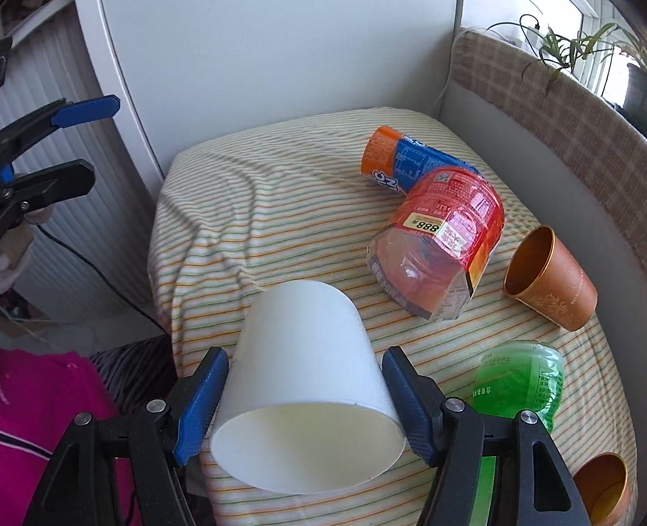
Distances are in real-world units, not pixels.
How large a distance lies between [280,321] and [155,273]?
187 mm

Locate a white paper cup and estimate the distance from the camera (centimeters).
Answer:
(307, 393), 7.6 centimeters

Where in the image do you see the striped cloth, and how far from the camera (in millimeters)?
(231, 232), 247 millimeters

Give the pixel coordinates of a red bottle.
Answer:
(440, 237)

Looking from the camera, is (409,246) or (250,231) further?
(250,231)

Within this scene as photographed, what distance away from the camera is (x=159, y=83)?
323 mm

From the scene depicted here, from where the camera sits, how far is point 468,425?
61 millimetres

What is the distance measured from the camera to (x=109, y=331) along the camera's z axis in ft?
2.840

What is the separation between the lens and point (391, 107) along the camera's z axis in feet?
1.623

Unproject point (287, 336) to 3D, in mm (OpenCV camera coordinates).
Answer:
(-14, 29, 104)

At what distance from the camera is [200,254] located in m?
0.231

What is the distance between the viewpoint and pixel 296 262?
0.229 metres

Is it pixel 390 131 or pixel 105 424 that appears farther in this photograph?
pixel 390 131

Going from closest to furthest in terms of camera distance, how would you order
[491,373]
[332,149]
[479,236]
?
1. [491,373]
2. [479,236]
3. [332,149]

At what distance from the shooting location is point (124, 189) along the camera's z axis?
0.552m

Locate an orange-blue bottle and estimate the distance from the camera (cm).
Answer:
[404, 161], 23.8 cm

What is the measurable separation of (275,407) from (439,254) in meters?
0.118

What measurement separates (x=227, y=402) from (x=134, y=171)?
2.215 ft

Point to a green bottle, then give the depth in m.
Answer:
[520, 384], 0.113 m

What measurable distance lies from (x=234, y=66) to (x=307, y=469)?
507 millimetres

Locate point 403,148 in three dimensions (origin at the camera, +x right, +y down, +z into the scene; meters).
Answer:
(0.078, -0.109, 0.238)

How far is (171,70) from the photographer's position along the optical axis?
0.314m
